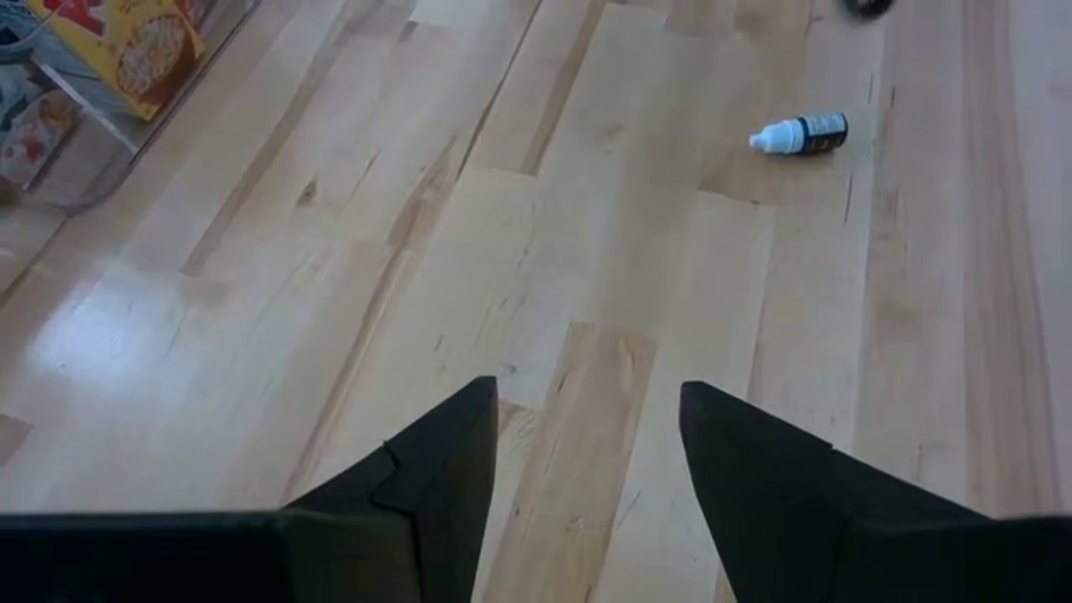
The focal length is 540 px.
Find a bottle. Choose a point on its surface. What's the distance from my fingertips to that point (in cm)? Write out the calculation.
Where the fingertips would meet: pixel (591, 401), depth: about 11.0 cm
Bottle: pixel (809, 134), depth: about 28.5 cm
Forward = object depth - fingertip depth = 28.5 - 11.0 = 17.5 cm
Right of the fingertips: about 13.2 cm
Down from the fingertips: about -11.0 cm
Straight-line distance = sqrt(forward^2 + right^2 + down^2) = sqrt(17.5^2 + 13.2^2 + (-11.0)^2) = 24.5 cm
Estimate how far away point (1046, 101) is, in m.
0.30
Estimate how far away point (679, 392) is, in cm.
24.7
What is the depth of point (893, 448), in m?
0.23
